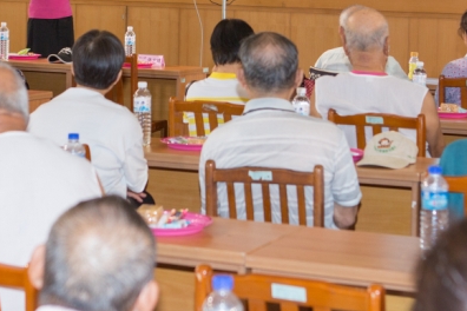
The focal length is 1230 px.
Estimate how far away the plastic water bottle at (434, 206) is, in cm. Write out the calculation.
Edge pixels: (431, 164), (431, 245)
Real size: about 20.2 cm
Size in pixels = 245 - 164 = 81 px
Depth = focal length * real size / size in pixels = 1230 * 20.2 / 81 = 306.7 cm
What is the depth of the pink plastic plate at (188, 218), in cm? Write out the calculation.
Edge pixels: (152, 230), (211, 217)
Real size: about 15.7 cm
Size in pixels = sqrt((211 - 152)^2 + (230 - 217)^2) = 60 px
Depth = focal length * real size / size in pixels = 1230 * 15.7 / 60 = 321.9 cm
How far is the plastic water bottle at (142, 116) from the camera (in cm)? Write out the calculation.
Edge pixels: (144, 81), (144, 146)
Real size: about 27.7 cm
Size in pixels = 146 - 81 = 65 px
Depth = focal length * real size / size in pixels = 1230 * 27.7 / 65 = 524.2 cm
